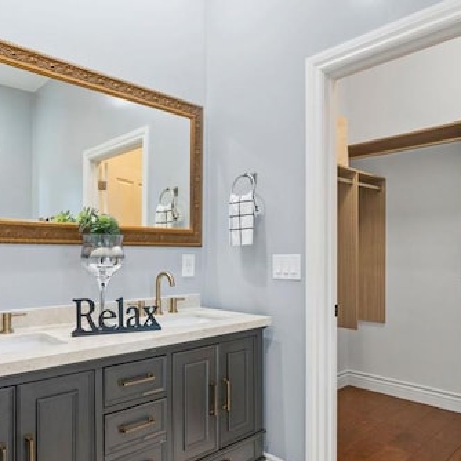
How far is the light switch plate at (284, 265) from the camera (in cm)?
223.0
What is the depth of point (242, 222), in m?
2.335
